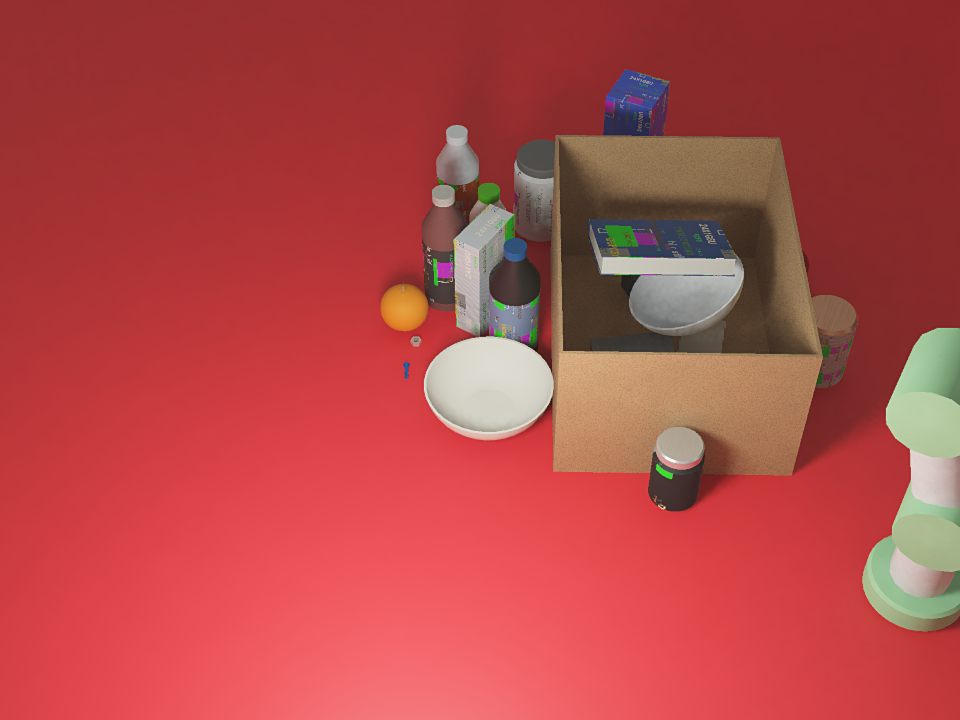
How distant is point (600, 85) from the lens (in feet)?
7.429

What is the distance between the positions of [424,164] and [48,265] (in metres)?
0.587

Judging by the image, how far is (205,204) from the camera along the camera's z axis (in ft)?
6.784

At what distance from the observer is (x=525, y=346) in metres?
1.790

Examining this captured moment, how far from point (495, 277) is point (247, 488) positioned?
414 millimetres

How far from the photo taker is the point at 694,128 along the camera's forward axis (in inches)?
86.03

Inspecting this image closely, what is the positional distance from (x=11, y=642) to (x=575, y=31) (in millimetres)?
1401

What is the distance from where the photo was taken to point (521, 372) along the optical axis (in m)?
1.802

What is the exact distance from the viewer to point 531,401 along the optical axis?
5.836ft

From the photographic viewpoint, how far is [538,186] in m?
1.921

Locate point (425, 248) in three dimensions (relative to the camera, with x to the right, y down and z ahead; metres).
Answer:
(-0.074, -0.151, 1.840)

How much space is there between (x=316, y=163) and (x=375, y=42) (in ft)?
1.101

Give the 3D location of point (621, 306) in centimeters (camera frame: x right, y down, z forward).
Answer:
(19.9, -7.5, 191.0)

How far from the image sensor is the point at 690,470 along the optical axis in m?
1.613

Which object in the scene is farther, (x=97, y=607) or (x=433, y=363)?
(x=433, y=363)

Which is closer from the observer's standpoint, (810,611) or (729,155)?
(810,611)

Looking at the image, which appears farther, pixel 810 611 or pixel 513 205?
pixel 513 205
